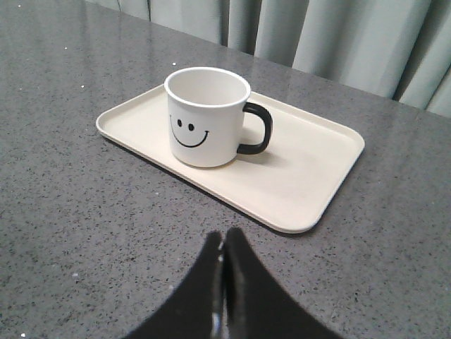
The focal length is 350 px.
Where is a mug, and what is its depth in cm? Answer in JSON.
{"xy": [207, 97], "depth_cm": 43.0}
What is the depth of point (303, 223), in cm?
34.9
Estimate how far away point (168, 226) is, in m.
0.338
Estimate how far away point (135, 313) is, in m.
0.270
